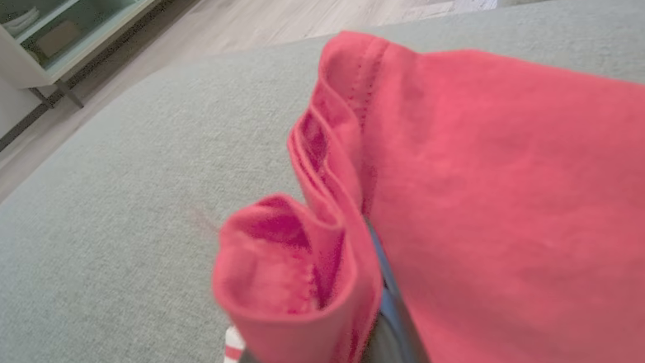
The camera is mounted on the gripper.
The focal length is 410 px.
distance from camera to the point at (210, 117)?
It's about 314 mm away.

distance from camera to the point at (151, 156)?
It's about 309 mm away.

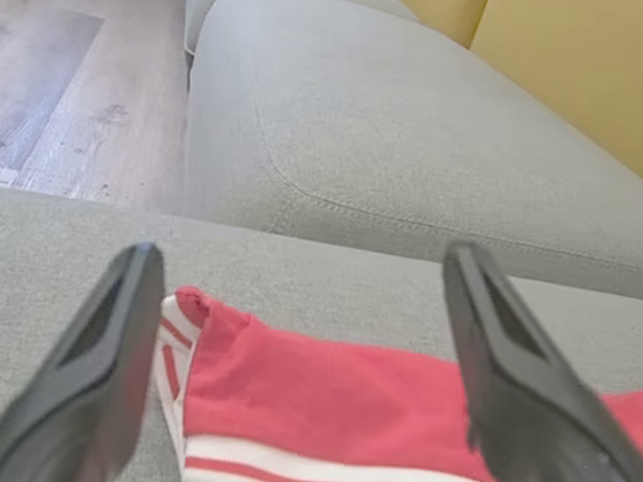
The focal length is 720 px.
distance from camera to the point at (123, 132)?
It's about 1456 mm away.

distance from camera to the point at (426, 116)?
It's about 801 mm away.

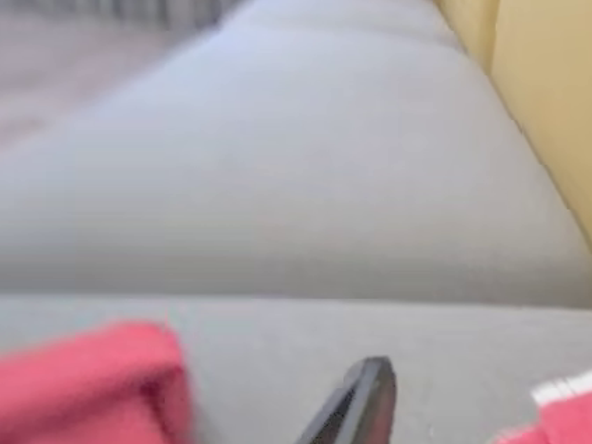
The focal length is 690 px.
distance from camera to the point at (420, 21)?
It's about 1818 mm away.

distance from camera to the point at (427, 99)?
It's about 968 mm away.

